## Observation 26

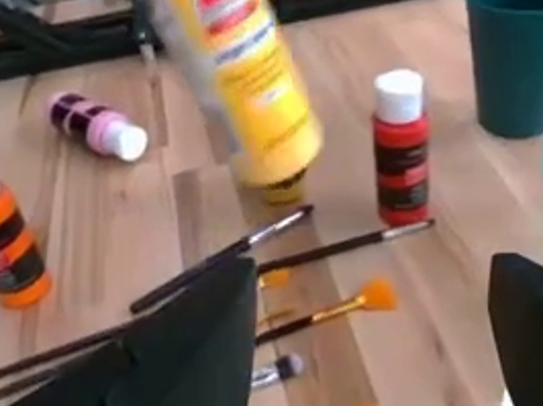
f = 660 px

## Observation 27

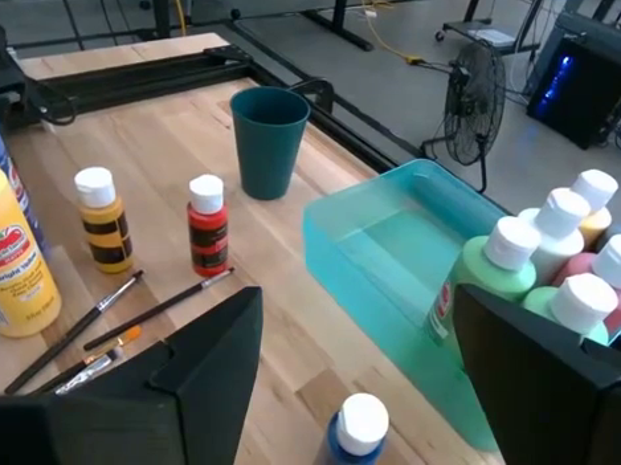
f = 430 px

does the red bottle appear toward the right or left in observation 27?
Left
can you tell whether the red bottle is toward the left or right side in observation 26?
Right
